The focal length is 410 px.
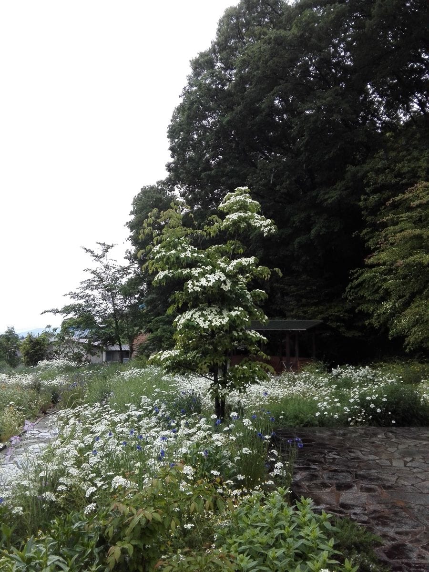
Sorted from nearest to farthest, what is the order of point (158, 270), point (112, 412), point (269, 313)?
point (112, 412)
point (158, 270)
point (269, 313)

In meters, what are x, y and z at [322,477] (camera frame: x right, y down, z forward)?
(1.13, 2.01, 4.31)

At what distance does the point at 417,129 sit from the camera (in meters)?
14.3

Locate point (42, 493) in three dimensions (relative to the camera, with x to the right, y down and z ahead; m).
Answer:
(-1.40, 1.68, 3.34)

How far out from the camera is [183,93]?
68.0 ft

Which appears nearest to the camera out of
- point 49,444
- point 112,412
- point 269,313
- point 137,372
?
point 49,444

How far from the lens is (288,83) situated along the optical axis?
16.0m

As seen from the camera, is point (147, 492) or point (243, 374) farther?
point (243, 374)

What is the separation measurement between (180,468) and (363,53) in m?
16.3

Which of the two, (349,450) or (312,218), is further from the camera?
(312,218)

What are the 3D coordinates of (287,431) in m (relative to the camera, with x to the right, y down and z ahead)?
(1.09, 2.19, 6.16)

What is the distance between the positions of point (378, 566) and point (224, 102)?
18158 mm

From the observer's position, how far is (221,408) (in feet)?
19.6

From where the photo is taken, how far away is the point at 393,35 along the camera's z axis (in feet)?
46.6

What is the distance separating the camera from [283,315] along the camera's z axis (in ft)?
59.9

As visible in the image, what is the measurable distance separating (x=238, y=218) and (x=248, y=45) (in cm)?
1408

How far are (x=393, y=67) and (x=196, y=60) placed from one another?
10267mm

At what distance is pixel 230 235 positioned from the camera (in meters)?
7.14

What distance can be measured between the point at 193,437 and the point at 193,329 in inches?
80.7

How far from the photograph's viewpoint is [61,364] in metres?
14.8

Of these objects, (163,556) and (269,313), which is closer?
(163,556)

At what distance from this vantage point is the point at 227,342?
19.0 ft

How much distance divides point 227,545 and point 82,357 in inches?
570
